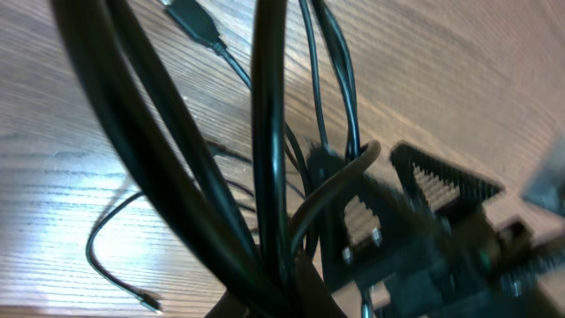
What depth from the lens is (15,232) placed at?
0.262 meters

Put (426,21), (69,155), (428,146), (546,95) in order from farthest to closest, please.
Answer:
(546,95)
(428,146)
(426,21)
(69,155)

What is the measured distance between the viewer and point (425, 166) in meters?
0.223

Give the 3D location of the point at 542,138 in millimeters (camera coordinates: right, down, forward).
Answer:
(449, -36, 492)

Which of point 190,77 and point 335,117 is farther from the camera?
point 335,117

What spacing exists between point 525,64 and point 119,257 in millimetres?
584

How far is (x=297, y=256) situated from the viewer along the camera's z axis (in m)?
0.083

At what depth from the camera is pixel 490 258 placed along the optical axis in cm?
13.5

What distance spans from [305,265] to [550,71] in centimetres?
55.6

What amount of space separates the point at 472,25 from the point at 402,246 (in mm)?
350

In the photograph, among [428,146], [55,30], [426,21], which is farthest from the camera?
[428,146]

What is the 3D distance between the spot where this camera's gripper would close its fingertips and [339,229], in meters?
0.070

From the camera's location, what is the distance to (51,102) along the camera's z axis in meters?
0.232

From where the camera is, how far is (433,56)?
0.345 metres

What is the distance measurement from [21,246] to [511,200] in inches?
28.77

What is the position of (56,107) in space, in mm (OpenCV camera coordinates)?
(-187, -43, 234)

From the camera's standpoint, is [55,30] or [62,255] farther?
[62,255]

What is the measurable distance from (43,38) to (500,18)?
1.586 ft

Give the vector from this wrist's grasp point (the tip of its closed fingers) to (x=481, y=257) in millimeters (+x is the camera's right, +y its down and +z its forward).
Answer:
(92, 11, 35)

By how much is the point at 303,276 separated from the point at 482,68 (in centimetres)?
43.1

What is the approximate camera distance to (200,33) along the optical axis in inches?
9.76

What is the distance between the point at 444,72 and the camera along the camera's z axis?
0.360 metres

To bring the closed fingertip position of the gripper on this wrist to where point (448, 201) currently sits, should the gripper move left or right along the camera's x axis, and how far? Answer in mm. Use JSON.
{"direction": "right", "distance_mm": 123}

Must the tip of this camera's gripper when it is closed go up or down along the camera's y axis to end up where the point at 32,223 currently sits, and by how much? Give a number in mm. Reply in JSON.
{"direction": "down", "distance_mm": 25}

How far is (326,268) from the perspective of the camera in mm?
155

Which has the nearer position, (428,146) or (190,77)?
(190,77)

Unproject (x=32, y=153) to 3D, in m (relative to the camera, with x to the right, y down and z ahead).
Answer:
(-0.214, -0.005, 0.242)
